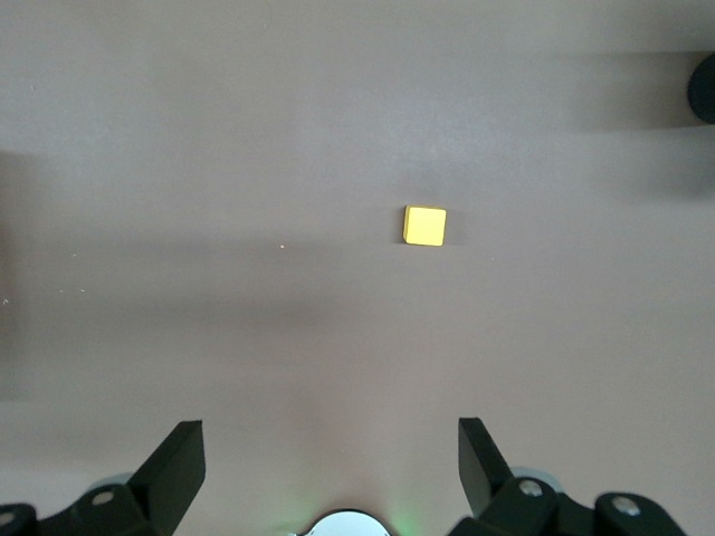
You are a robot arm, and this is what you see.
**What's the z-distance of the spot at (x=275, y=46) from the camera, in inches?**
Somewhere near 23.1 in.

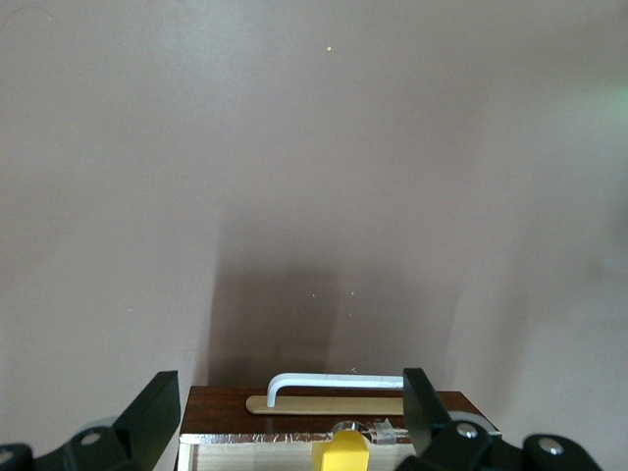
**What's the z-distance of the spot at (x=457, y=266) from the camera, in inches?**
Somewhere near 21.8 in.

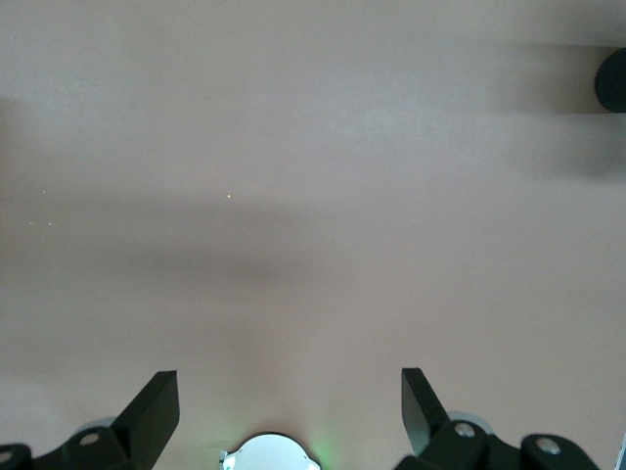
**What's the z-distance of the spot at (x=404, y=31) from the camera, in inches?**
Somewhere near 22.8 in.

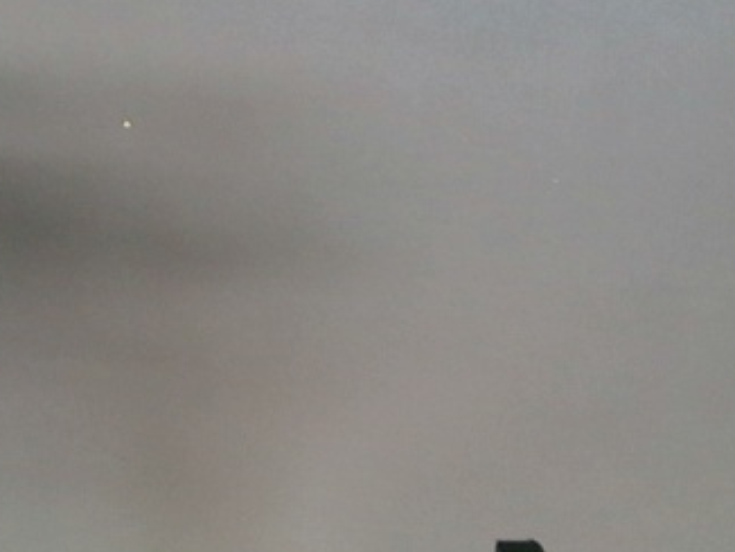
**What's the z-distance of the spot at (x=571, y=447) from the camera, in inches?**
Somewhere near 28.2 in.

